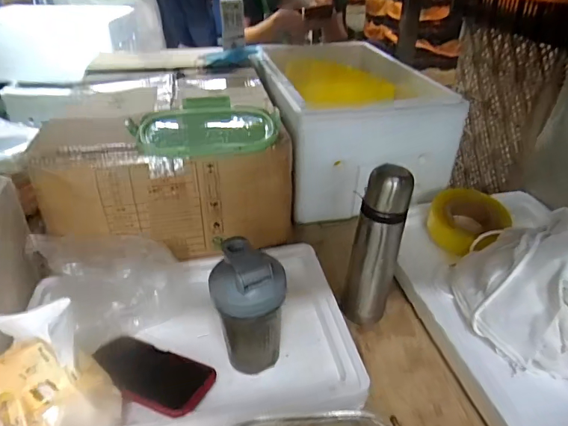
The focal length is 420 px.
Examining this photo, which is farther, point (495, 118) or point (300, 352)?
point (495, 118)

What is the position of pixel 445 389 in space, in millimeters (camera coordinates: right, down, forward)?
(215, 235, 559)

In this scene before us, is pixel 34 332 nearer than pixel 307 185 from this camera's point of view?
Yes

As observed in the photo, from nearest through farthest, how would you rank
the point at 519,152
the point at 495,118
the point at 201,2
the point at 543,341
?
1. the point at 543,341
2. the point at 519,152
3. the point at 495,118
4. the point at 201,2

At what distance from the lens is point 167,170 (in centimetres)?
61.8

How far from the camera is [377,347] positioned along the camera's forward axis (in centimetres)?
61.5

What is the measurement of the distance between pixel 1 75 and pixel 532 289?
6.460ft

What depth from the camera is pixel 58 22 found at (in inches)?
64.45

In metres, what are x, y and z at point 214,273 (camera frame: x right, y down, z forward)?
(-0.083, 0.073, 0.502)

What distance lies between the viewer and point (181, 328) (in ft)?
1.95

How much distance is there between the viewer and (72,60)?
1730 mm

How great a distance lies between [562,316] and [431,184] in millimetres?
415

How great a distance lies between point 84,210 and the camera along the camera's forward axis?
0.61 metres

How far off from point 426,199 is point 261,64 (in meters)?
0.52

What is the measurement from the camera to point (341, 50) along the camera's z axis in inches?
48.66

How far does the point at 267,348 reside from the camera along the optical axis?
0.55 metres

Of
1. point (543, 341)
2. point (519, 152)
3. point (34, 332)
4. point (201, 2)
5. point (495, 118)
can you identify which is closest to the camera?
point (34, 332)

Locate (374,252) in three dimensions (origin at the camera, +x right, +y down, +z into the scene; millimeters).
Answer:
(130, 58, 605)

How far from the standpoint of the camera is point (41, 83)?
5.757 feet

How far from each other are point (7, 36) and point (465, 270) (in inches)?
71.92

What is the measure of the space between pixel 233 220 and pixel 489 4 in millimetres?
939

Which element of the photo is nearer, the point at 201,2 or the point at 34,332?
the point at 34,332

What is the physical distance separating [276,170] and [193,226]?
0.16 metres
